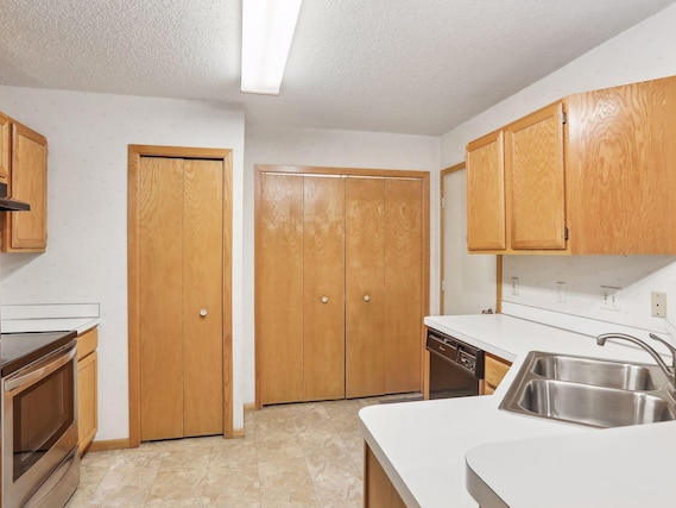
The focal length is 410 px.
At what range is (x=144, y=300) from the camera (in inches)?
115

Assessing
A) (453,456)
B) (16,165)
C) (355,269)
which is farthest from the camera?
(355,269)

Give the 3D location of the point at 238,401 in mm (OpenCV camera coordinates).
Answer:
(-728, 1077, 3029)

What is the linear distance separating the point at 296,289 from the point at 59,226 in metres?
1.78

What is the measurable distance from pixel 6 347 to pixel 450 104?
303 centimetres

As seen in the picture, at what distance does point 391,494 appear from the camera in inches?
39.5

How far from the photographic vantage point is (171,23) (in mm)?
1974

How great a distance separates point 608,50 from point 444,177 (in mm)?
1802

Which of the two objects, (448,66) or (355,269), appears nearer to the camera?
(448,66)

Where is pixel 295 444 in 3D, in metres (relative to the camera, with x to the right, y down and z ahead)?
(-0.30, 1.33, 2.89)

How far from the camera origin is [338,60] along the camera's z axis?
2346mm

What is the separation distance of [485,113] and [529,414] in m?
2.63

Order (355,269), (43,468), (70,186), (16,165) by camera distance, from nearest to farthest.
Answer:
(43,468) < (16,165) < (70,186) < (355,269)

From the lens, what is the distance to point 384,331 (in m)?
3.81

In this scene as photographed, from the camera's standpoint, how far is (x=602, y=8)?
182cm

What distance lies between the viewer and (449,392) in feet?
7.71

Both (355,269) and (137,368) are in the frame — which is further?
(355,269)

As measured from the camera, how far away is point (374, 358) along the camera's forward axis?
3.78m

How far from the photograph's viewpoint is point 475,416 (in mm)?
1130

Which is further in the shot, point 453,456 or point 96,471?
point 96,471

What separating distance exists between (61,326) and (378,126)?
2.77 meters

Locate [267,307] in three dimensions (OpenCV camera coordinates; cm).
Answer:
(-60, 46, 357)

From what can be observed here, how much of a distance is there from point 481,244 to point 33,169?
2818 millimetres
